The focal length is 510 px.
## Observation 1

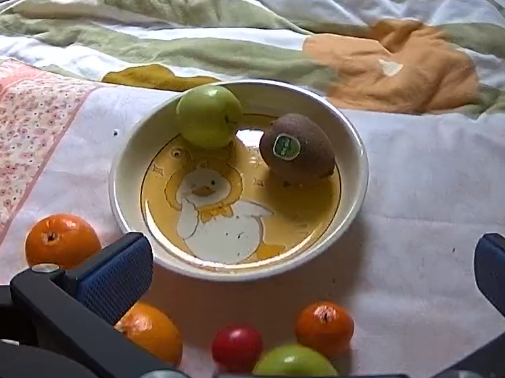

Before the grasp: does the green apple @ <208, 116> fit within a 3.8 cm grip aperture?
Nope.
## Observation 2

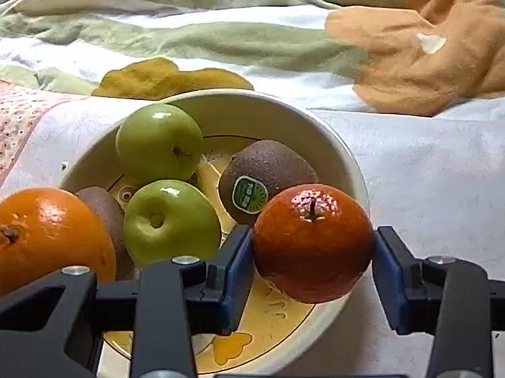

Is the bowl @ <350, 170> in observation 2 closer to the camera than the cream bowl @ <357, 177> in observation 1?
Yep.
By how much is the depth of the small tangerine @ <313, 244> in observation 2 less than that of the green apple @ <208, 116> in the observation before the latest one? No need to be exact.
28 cm.
